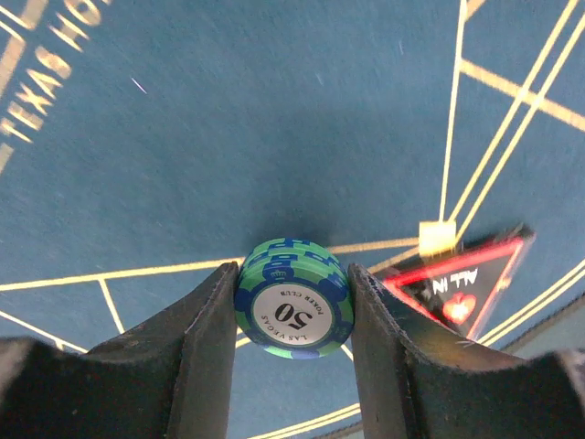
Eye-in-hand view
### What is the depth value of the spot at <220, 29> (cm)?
12.5 centimeters

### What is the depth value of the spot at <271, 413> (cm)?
21.8 centimeters

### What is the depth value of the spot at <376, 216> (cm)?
16.0 centimeters

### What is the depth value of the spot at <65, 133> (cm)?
13.7 centimeters

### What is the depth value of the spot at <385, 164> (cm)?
14.9 centimeters

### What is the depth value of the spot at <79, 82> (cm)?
13.0 centimeters

